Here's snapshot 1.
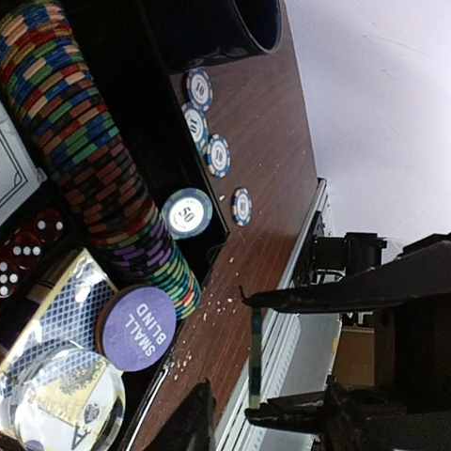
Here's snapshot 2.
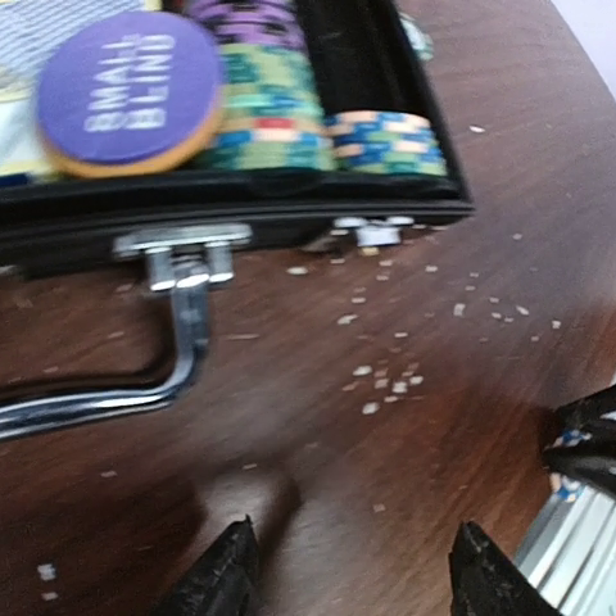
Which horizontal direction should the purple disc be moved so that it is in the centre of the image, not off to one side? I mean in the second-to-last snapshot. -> right
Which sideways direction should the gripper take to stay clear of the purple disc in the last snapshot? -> right
